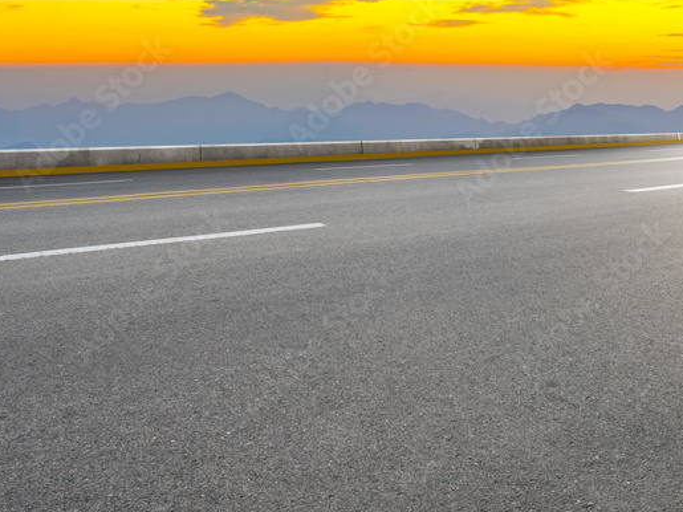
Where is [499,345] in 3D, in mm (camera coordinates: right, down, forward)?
(760, 432, 4007)

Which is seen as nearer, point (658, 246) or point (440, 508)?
point (440, 508)

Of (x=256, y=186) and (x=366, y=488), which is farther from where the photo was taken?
(x=256, y=186)

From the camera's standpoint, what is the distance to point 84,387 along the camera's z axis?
3.62m

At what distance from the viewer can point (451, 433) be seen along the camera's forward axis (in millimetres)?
2999

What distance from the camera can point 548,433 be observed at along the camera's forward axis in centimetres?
297

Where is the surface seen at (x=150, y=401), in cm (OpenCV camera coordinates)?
(-74, 57, 343)

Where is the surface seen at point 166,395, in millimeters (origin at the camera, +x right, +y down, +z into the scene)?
(-688, 556, 3485)

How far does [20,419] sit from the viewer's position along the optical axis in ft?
10.8

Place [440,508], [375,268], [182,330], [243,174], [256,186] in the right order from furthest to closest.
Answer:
[243,174], [256,186], [375,268], [182,330], [440,508]

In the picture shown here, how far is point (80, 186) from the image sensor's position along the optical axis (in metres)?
12.9

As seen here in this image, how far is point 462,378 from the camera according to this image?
11.7 feet

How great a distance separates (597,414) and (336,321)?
5.68 feet

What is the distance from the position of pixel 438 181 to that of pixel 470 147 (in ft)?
36.2

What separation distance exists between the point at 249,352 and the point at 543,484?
1791mm

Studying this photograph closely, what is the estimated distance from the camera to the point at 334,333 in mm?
4291

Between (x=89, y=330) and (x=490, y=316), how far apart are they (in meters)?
2.08

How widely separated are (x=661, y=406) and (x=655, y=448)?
40cm

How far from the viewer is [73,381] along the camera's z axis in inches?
146

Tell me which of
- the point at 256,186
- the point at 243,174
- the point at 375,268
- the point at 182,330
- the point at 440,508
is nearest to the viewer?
the point at 440,508

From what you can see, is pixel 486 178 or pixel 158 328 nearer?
pixel 158 328

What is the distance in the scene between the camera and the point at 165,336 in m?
4.35

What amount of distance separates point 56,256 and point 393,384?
381cm
